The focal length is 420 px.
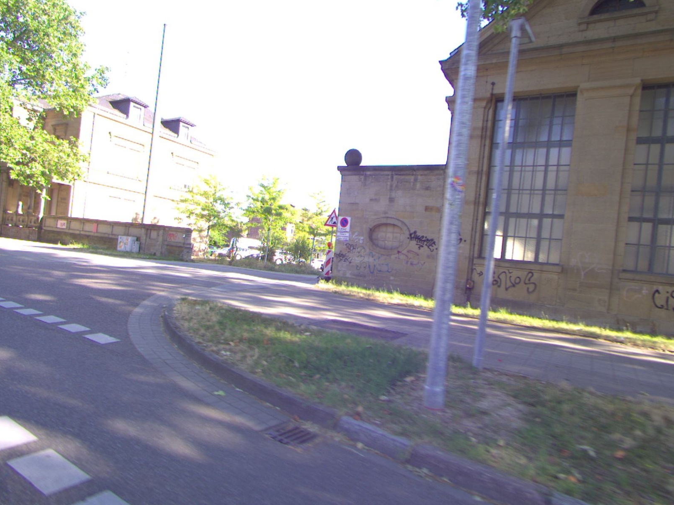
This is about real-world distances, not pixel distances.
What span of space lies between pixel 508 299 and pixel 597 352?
5.37 metres

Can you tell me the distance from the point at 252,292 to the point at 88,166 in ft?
84.9

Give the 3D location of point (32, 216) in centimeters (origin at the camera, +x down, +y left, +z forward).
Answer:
(-233, 2068, 2949)

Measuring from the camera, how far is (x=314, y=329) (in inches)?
285

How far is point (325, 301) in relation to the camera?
440 inches

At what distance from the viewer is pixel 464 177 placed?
403 cm

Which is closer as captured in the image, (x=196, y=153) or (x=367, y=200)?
(x=367, y=200)

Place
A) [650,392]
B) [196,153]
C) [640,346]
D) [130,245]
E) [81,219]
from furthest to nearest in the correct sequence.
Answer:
[196,153] > [81,219] > [130,245] > [640,346] > [650,392]

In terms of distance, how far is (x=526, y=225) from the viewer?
13237 mm

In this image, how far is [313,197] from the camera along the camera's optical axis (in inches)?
1288

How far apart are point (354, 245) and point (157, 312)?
9.38 m

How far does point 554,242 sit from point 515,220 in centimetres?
138

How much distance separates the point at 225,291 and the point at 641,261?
11740mm

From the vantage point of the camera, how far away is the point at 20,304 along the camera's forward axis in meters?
7.43

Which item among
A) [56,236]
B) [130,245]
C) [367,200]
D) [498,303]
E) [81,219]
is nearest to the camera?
[498,303]

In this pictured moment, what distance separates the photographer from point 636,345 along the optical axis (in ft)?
27.7

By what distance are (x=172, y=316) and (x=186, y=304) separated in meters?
1.47

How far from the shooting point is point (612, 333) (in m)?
9.66

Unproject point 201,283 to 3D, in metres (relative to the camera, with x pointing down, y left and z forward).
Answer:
(0.89, 4.09, 12.77)

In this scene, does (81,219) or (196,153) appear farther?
(196,153)

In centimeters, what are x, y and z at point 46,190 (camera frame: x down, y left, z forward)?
(-400, 1941, 2898)

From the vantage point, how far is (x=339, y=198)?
16.6m

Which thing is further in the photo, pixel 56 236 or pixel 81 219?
pixel 81 219
